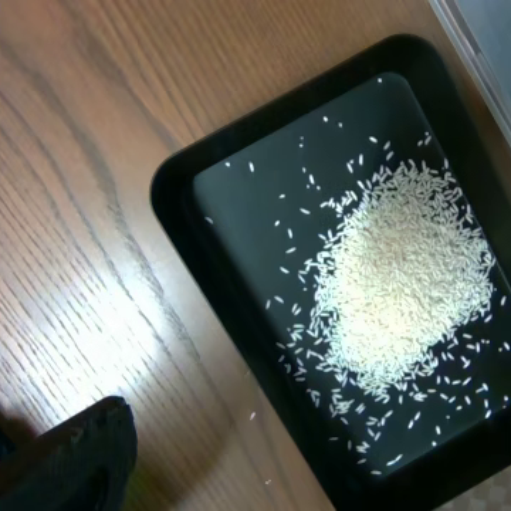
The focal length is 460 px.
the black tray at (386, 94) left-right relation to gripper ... Right
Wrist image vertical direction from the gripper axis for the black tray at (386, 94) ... Up
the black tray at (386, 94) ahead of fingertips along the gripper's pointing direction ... 25 cm
